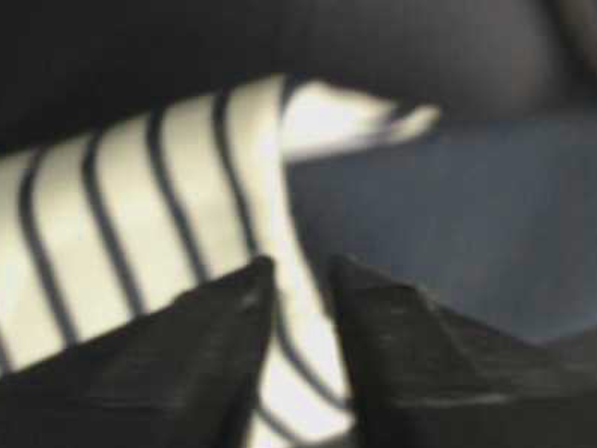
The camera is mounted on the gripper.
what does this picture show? a blurry close-up of a cream cloth with dark stripes next to a flat dark blue-grey item, with dark gripper fingers at the bottom edge.
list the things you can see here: striped cloth, flat dark blue-grey item, dark gripper fingers
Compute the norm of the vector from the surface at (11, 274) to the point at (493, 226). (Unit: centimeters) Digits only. 14.5
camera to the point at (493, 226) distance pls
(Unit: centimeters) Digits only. 30.0
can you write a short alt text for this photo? striped cloth beside a dark blue-grey item, seen past dark gripper fingers.
